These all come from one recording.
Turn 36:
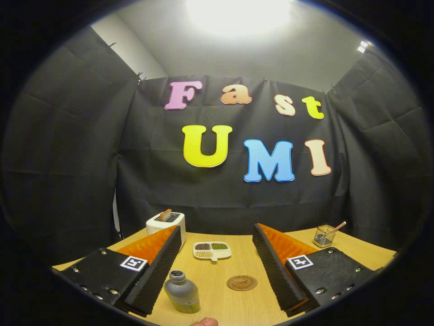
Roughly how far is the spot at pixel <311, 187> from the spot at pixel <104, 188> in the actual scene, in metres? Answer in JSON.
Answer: {"answer_m": 1.298}
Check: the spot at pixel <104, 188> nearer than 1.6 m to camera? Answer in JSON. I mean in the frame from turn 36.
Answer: {"answer": true}
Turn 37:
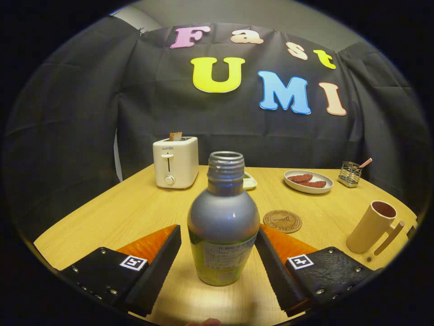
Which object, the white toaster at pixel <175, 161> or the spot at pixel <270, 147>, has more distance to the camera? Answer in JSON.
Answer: {"answer": "spot at pixel <270, 147>"}
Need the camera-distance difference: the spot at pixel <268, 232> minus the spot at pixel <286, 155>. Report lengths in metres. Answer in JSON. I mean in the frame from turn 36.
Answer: {"answer_m": -0.742}
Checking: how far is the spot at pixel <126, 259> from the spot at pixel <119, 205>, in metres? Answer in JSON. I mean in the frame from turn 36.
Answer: {"answer_m": 0.965}
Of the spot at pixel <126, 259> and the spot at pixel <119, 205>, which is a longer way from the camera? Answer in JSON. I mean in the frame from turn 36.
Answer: {"answer": "spot at pixel <119, 205>"}
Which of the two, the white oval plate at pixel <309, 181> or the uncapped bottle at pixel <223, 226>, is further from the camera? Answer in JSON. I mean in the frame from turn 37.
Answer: {"answer": "white oval plate"}
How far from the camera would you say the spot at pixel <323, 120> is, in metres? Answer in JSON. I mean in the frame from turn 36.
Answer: {"answer_m": 0.930}
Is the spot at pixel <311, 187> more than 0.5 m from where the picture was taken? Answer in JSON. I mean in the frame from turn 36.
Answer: {"answer": true}
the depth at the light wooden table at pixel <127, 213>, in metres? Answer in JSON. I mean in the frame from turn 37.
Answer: {"answer_m": 0.280}
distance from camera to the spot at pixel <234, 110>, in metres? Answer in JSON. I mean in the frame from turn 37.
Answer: {"answer_m": 0.707}
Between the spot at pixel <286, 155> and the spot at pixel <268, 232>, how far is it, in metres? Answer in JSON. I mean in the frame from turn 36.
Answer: {"answer_m": 0.849}
